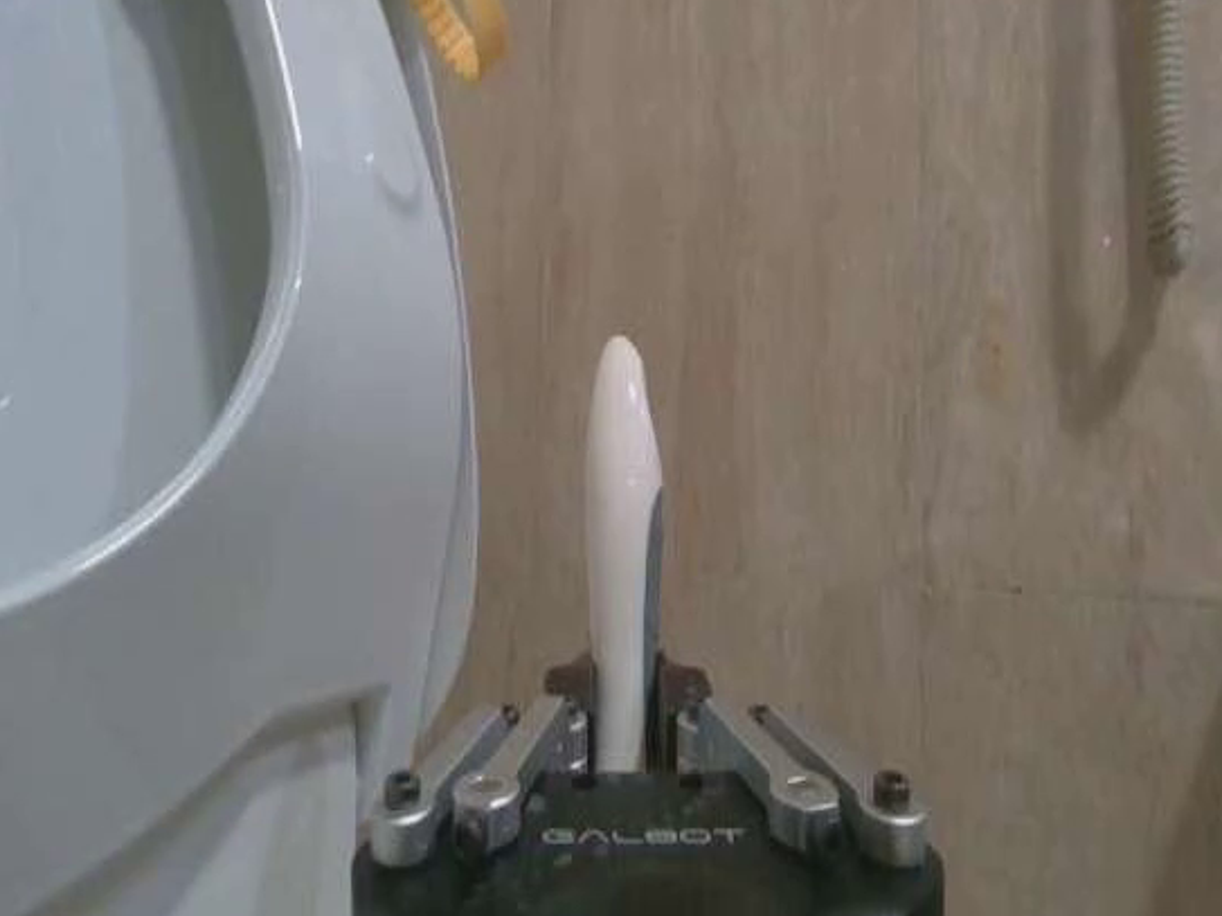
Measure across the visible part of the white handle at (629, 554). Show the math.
True size ~ 2.0 cm
Opposite edges: (586, 554), (660, 554)
Apparent size = 660 - 586 = 74 px
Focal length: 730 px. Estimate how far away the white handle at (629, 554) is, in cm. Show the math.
Distance = focal length * true size / apparent size = 730 * 2.0 / 74 = 19.7 cm
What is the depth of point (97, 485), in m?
0.232
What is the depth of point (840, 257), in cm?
54.5
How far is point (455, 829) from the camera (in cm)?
12.5
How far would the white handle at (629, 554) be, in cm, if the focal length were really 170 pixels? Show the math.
Distance = focal length * true size / apparent size = 170 * 2.0 / 74 = 4.6 cm
